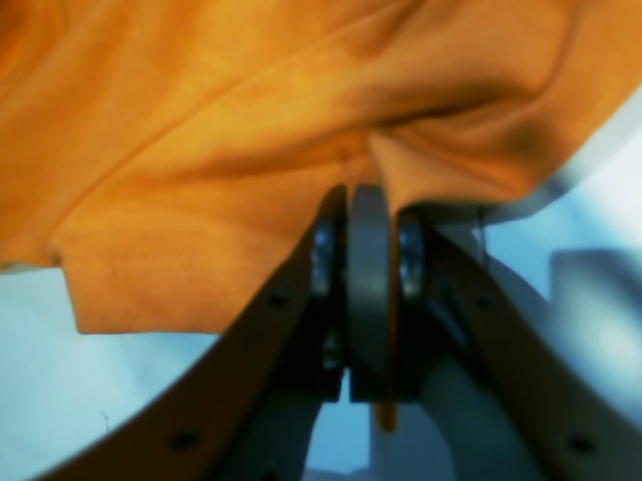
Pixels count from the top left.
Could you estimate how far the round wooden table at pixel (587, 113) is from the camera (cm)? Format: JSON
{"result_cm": null}

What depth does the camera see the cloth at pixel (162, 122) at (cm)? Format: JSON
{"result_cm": 14.0}

